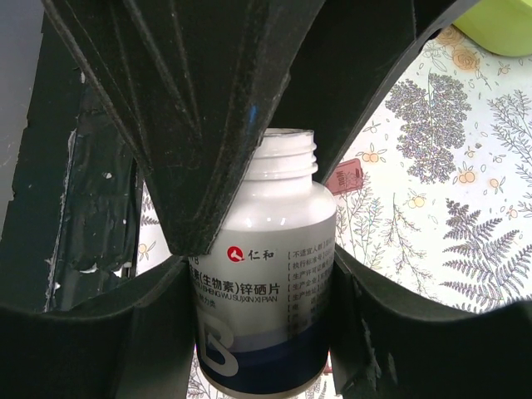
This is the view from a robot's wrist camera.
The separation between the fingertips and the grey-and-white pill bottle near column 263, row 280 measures 5.7 cm.
